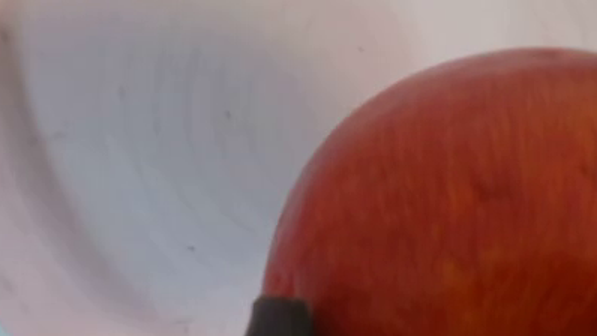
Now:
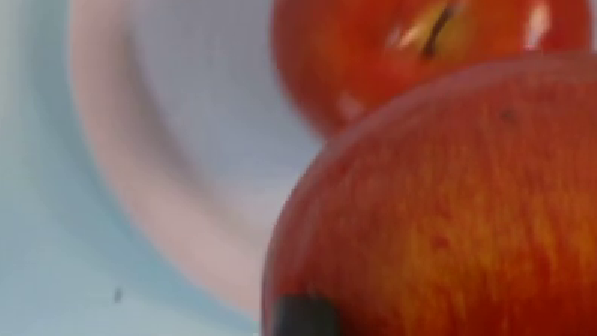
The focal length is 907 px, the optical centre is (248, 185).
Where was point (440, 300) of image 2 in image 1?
moved
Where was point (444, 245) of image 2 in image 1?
moved
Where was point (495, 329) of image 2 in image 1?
moved
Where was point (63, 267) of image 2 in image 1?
out of view
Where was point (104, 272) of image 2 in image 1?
out of view
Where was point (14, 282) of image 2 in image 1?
out of view
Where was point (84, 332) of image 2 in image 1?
out of view
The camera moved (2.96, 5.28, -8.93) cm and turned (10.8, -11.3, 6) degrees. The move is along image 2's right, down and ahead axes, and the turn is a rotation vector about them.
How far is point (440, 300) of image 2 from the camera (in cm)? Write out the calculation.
Same point in image 1: it moved, so can't triangulate
Depth by eye ≈ 10.7 cm
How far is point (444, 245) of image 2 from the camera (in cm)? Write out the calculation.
Same point in image 1: it moved, so can't triangulate
Depth by eye ≈ 10.8 cm
